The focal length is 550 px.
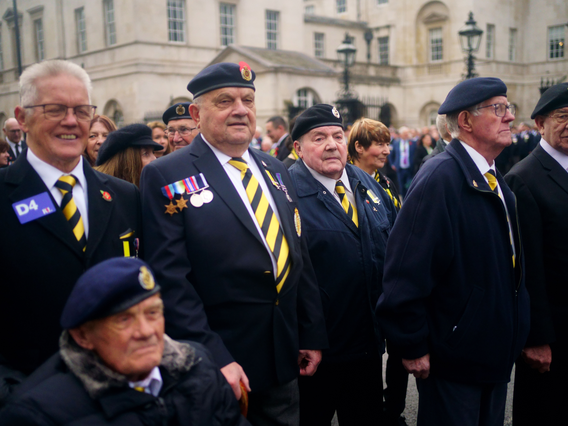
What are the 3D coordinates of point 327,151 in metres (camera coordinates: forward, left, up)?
(3.72, -0.30, 0.42)

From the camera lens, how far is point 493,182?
10.2 ft

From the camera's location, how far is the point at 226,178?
2844mm

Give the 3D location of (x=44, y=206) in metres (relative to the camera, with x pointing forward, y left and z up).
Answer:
(2.33, 1.01, 0.03)

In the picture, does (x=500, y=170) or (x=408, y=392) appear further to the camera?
(x=500, y=170)

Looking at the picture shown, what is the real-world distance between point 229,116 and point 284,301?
101cm

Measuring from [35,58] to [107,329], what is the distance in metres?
31.7

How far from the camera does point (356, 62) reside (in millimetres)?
31975

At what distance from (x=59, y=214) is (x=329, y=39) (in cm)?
3527

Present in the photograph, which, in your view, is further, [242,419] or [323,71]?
[323,71]

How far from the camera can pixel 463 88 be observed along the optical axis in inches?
121

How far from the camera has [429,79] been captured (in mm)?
35871

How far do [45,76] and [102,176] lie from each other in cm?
51

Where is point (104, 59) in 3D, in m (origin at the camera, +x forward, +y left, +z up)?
(26.62, 8.68, 7.46)

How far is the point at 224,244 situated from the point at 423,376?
1.34m

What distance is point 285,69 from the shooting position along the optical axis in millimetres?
23345

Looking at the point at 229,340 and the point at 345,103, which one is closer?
the point at 229,340

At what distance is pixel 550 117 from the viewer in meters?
3.64

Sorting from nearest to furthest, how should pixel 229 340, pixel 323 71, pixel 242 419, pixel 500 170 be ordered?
1. pixel 242 419
2. pixel 229 340
3. pixel 500 170
4. pixel 323 71

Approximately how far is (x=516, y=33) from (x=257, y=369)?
41.4 m

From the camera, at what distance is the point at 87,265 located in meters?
2.35

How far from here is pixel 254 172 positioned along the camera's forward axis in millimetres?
3063

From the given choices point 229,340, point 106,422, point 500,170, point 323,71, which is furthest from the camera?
point 323,71
